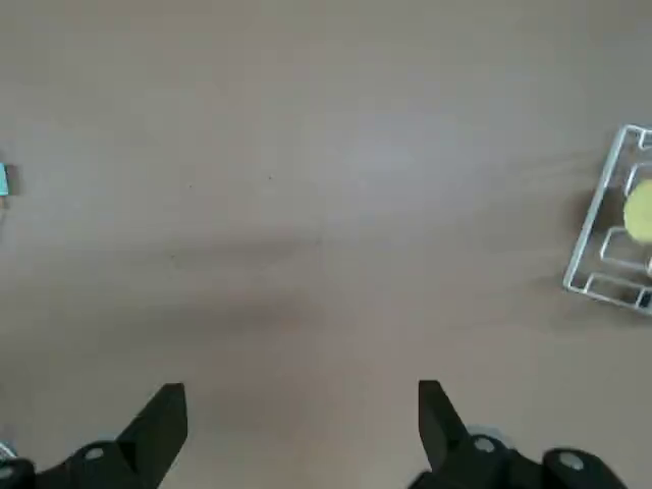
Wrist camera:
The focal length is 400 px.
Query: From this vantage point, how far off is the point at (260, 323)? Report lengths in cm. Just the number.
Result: 55.2
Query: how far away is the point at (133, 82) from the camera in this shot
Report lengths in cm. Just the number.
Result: 51.4
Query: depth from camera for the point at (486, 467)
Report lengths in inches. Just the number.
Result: 3.5
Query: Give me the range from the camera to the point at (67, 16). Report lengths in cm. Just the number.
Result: 50.4
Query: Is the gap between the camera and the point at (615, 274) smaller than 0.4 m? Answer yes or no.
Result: no
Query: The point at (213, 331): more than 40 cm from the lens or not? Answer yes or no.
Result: yes
